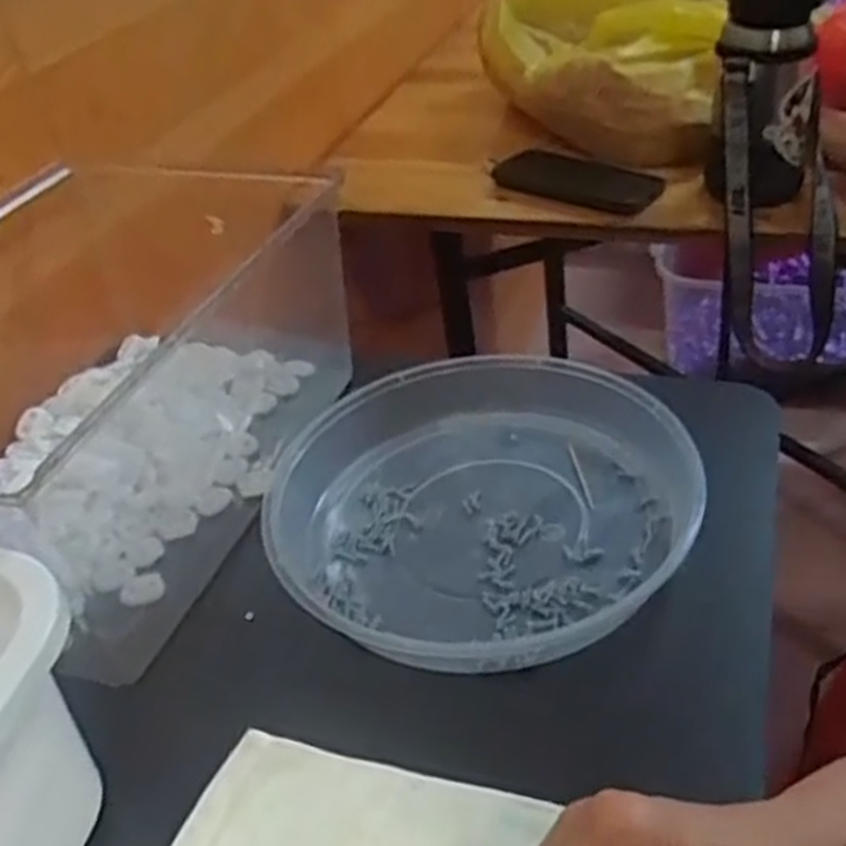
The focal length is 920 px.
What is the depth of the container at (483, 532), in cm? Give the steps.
Edge pixels: (260, 512), (704, 512)
True size ≈ 25.1 cm
Apparent size = 704 - 260 = 444 px
Distance from the camera = focal length * true size / apparent size = 920 * 25.1 / 444 = 52.0 cm
